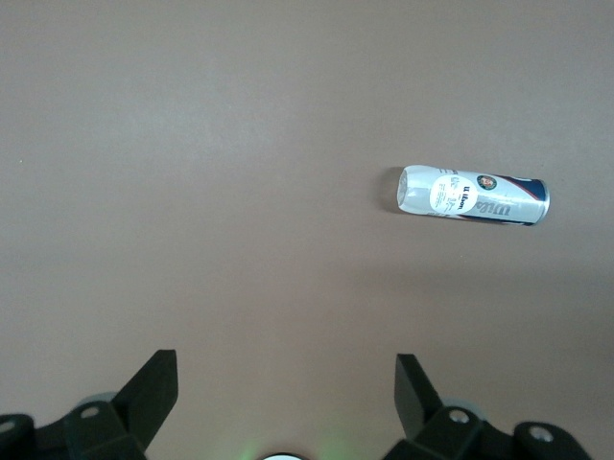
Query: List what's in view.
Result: A can on its side, a plain greyish-beige surface, and two black gripper fingers at the bottom edge.
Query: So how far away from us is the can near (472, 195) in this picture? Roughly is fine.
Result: 546 millimeters
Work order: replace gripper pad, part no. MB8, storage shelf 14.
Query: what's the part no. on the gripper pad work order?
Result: MB8
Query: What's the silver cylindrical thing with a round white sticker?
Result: It's a drink can lying on its side.
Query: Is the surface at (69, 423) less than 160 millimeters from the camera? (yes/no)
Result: yes
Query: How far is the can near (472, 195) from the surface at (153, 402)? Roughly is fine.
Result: 523 millimeters
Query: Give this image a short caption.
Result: Can lying on a plain surface
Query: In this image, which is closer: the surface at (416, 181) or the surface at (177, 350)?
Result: the surface at (416, 181)
